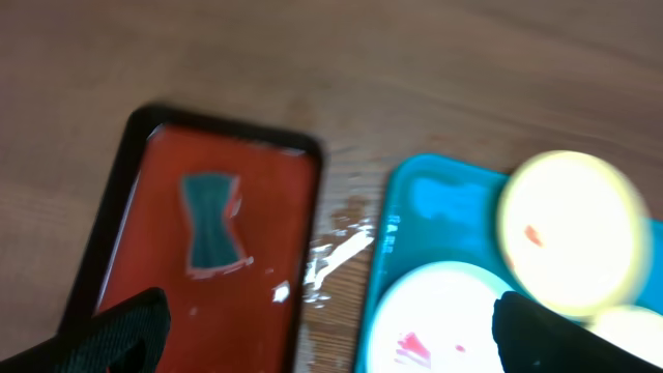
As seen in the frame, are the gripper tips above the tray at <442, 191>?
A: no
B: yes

A

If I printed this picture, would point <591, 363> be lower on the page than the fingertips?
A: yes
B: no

A

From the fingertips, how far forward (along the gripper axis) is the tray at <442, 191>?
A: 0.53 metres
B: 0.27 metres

B

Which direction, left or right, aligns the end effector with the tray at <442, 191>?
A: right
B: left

A

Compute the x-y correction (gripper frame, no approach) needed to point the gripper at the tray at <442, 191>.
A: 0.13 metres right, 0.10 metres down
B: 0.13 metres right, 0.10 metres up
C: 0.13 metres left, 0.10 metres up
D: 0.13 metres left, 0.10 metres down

A

